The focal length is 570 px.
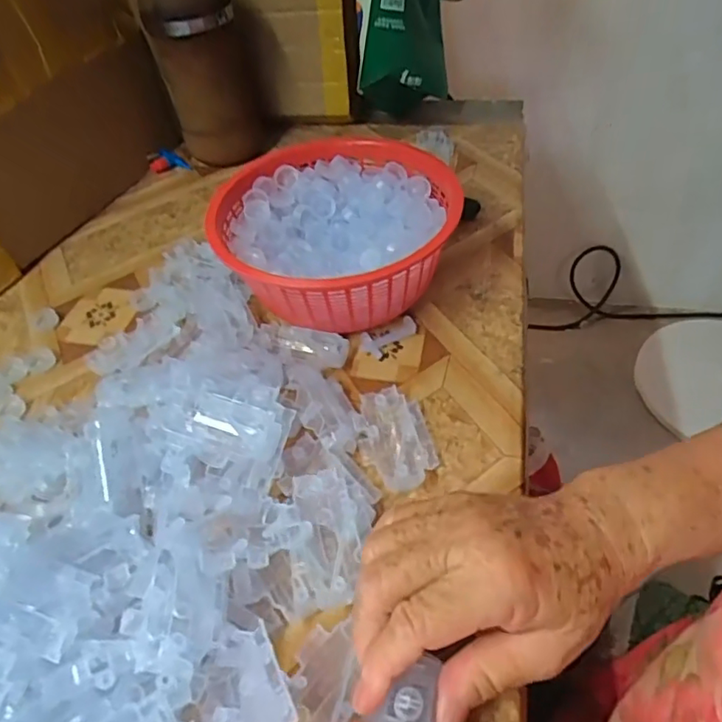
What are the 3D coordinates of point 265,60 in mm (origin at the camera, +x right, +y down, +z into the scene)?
(-111, -353, 657)

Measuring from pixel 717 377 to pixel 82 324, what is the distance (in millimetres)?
1283

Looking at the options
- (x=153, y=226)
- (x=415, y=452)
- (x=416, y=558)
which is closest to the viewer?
(x=416, y=558)

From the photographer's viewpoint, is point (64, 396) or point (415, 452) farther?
point (64, 396)

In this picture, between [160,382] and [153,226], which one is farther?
[153,226]

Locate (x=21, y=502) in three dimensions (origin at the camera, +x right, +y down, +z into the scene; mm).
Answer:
(-203, 84, 356)

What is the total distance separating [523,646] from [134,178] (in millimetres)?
598

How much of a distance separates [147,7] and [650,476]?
565 mm

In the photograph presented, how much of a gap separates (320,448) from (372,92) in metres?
0.47

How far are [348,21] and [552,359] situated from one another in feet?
3.31

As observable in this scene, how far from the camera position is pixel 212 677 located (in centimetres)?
27.3

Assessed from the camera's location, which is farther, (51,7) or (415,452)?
(51,7)

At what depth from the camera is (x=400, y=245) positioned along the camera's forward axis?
421 millimetres

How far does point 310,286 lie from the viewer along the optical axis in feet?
1.21

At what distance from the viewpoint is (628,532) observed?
10.71 inches

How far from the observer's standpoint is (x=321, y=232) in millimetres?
470

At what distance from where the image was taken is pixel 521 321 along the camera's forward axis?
433 mm

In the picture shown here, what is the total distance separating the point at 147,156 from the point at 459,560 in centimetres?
58.6

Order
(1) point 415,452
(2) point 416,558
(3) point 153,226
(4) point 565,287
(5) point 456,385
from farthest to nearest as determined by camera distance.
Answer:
1. (4) point 565,287
2. (3) point 153,226
3. (5) point 456,385
4. (1) point 415,452
5. (2) point 416,558

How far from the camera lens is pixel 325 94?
0.68 meters

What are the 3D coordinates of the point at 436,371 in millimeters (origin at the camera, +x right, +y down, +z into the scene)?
(55, 7, 410)

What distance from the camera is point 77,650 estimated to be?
0.862 feet

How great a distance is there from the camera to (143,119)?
0.64 metres
